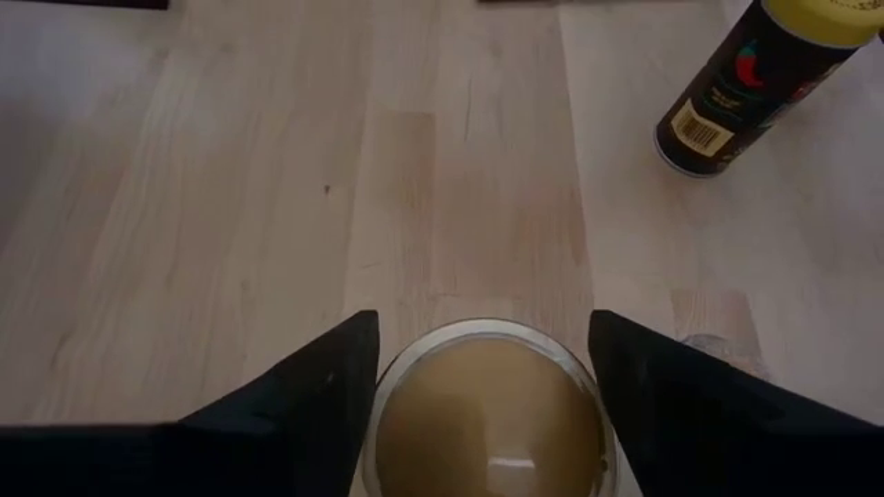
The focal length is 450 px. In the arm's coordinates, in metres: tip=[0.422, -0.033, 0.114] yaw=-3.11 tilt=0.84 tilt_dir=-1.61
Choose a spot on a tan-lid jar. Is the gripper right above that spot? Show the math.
Tan-lid jar: at (491, 414)
Going straight down, the gripper lands at: (486, 331)
Error right in the image ≈ 0.000 m
Error up in the image ≈ -0.019 m
Image right, in the arm's axes = (cos(yaw), sin(yaw)) = (cos(-3.11), sin(-3.11)) = (-1.000, -0.032)
Image up, in the arm's axes = (-sin(yaw), cos(yaw)) = (0.032, -1.000)
Move = error right · image right + error up · image up = 0.000 · (-1.000, -0.032) + (-0.019) · (0.032, -1.000) = (-0.001, 0.019) m
Goal = tip + move = (0.422, -0.033) + (-0.001, 0.019) = (0.421, -0.014) m
Length of the move = √((-0.001)² + 0.019²) = 0.019 m
Lined up (within 0.02 m)? 0.019 < 0.02, so yes
